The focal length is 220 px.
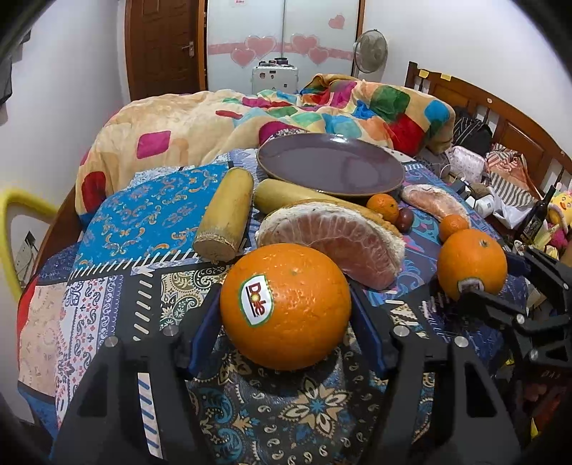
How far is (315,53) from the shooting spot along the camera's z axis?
1554 millimetres

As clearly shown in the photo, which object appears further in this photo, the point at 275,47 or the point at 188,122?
the point at 275,47

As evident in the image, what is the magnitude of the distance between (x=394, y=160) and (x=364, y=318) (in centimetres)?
26.5

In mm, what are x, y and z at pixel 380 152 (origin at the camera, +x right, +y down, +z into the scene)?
(143, -119, 299)

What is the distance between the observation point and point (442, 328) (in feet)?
0.388

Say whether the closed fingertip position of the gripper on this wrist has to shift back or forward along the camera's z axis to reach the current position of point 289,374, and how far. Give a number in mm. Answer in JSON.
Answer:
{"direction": "back", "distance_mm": 25}

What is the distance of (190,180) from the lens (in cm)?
26.0

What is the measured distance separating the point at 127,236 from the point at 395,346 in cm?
24.1

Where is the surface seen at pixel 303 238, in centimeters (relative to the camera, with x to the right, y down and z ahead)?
(1.2, 0.5, 15.6)

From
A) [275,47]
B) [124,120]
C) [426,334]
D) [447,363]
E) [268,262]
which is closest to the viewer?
[447,363]

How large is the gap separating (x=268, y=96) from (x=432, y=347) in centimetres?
109.8

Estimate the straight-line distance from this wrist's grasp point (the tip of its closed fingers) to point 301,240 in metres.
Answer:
0.040

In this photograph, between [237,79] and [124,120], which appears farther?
[237,79]

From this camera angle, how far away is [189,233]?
19.1 cm

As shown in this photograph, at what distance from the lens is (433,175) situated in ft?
0.977

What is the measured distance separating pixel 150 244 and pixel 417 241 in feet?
0.836

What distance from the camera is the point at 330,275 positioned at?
0.317 feet

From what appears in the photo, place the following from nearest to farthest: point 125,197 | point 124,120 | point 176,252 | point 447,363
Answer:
1. point 447,363
2. point 176,252
3. point 125,197
4. point 124,120

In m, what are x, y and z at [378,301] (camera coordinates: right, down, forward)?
(0.066, 0.051, 0.143)

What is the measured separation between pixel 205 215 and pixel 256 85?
1668 millimetres

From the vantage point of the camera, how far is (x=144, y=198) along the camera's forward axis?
0.232 metres

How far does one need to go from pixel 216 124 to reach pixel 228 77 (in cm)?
156.5

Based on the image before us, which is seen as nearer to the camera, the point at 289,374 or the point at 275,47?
the point at 289,374

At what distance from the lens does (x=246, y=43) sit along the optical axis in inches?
53.74

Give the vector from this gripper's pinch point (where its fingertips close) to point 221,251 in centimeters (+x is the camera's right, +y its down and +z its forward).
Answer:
(-4.7, -2.0, 2.3)

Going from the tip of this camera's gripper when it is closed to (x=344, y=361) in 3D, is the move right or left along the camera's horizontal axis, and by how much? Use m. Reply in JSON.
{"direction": "right", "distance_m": 0.035}

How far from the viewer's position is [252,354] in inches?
3.27
